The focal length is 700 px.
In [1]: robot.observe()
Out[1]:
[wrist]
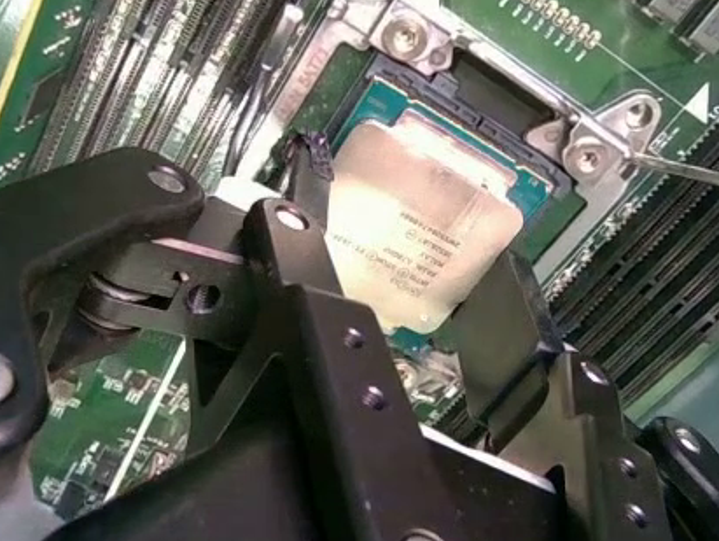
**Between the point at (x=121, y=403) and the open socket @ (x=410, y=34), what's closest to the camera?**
the open socket @ (x=410, y=34)

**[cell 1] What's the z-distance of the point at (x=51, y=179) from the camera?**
approx. 3.8 inches

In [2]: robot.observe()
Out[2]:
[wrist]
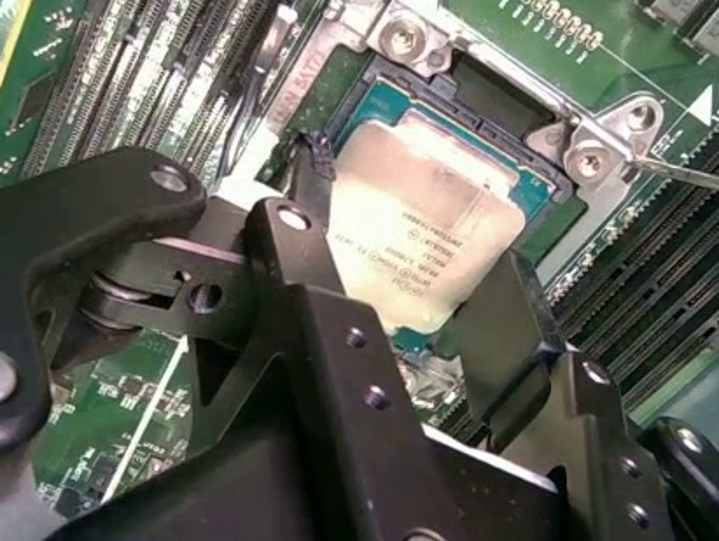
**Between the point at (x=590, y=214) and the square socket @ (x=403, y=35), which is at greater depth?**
the point at (x=590, y=214)

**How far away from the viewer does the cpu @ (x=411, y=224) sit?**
approx. 5.9 inches

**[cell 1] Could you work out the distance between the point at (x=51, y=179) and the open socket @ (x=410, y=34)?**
approx. 2.9 inches

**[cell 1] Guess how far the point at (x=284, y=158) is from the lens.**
approx. 5.9 inches

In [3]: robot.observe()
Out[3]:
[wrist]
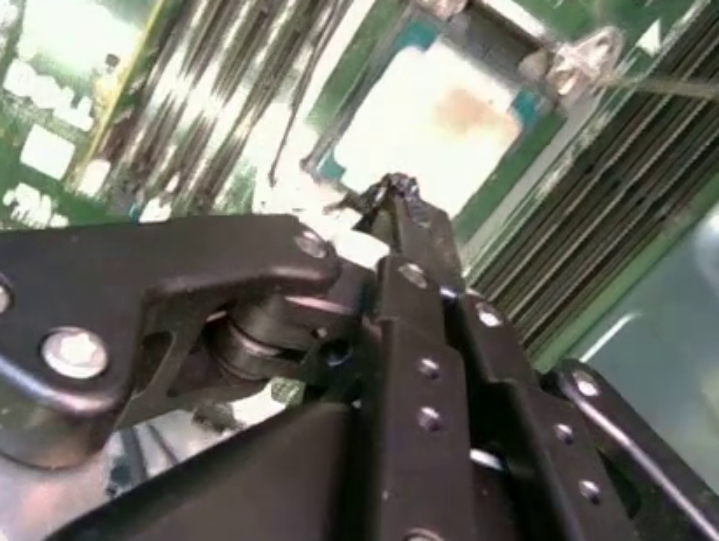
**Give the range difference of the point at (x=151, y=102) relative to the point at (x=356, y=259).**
approx. 2.1 inches

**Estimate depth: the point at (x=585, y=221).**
approx. 8.7 inches

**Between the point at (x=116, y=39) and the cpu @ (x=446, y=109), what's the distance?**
approx. 3.8 inches

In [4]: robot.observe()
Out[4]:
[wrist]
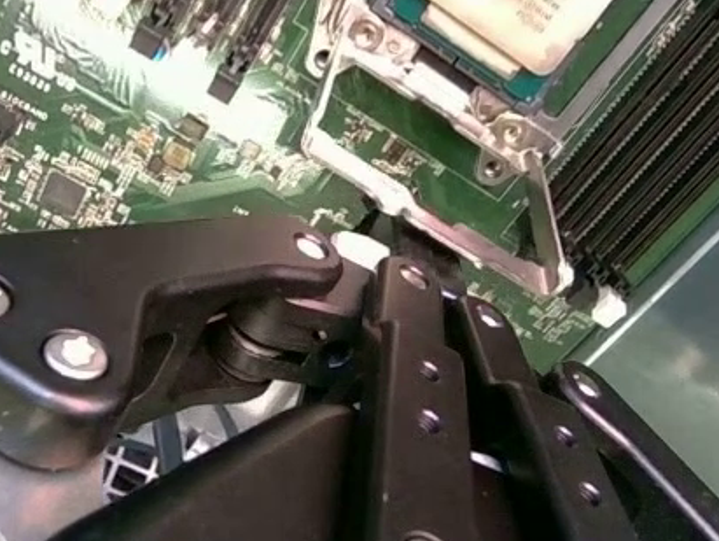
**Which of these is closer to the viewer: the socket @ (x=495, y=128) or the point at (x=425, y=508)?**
the point at (x=425, y=508)

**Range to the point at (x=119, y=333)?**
approx. 3.1 inches

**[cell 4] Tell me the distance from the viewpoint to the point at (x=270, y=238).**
approx. 4.6 inches

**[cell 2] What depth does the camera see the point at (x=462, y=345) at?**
approx. 6.2 inches

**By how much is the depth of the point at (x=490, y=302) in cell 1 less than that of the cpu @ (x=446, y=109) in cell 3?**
1.8 inches

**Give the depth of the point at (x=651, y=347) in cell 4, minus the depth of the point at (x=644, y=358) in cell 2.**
1.1 inches

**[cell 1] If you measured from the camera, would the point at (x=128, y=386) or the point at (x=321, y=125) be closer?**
the point at (x=321, y=125)

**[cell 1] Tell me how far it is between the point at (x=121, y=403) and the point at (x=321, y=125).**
approx. 3.9 inches

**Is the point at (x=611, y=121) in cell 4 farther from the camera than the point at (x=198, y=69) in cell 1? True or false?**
true

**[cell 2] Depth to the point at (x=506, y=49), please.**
approx. 5.4 inches

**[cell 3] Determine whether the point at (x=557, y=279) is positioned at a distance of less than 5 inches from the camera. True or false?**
false

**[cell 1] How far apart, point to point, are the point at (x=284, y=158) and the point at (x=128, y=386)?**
approx. 3.3 inches

